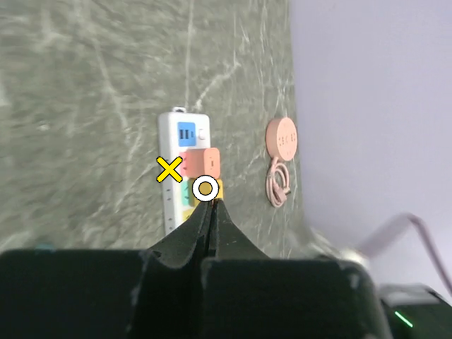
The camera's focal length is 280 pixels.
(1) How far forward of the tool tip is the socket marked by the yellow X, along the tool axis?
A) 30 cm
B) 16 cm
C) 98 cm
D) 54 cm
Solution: B) 16 cm
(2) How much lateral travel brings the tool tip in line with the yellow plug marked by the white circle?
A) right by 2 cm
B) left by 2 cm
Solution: B) left by 2 cm
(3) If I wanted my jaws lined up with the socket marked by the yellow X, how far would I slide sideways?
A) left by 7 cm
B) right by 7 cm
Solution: A) left by 7 cm
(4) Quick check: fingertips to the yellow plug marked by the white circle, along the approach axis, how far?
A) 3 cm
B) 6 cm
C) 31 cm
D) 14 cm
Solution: D) 14 cm
